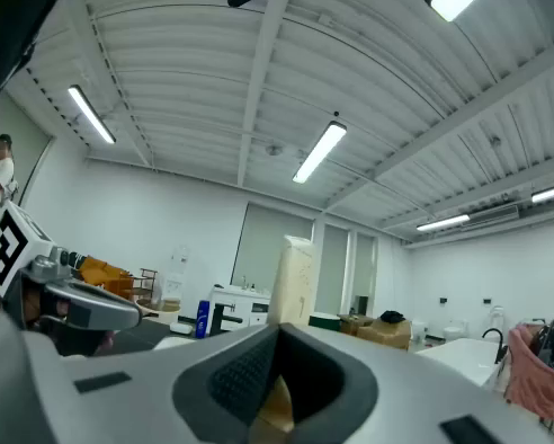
The distance between the lens and the spot at pixel (250, 277) is 3.28 metres.
The distance between the lens and the spot at pixel (246, 265) is 3.32 metres.
The distance between the lens and the spot at pixel (306, 169) is 2.30 metres.
The distance between the lens and the spot at pixel (340, 130) is 1.56 metres.
